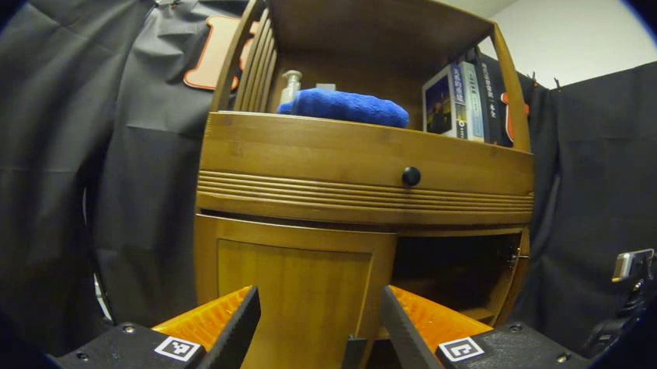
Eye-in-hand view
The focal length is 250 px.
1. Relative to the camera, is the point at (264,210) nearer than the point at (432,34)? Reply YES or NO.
YES
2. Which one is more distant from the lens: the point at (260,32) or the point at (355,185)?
point at (260,32)
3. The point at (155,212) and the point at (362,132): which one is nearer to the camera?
point at (362,132)
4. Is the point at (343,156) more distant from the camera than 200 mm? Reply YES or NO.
YES
